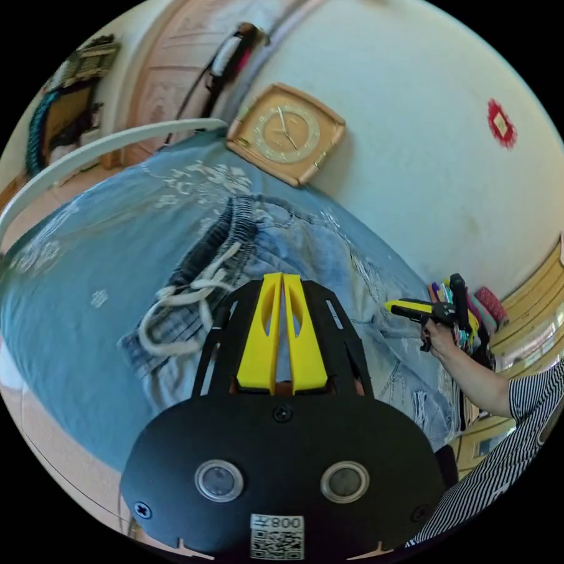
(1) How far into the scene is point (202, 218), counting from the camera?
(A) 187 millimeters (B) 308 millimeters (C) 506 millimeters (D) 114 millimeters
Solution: (B)
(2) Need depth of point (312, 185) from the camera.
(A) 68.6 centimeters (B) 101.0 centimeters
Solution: (A)
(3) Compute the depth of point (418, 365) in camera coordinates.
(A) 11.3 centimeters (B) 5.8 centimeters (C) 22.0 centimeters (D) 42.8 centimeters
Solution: (D)
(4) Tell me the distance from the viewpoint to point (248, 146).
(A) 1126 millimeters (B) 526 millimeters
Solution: (B)
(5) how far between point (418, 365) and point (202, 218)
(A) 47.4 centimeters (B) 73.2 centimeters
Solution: (B)
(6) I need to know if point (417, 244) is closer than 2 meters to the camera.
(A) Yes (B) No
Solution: (A)
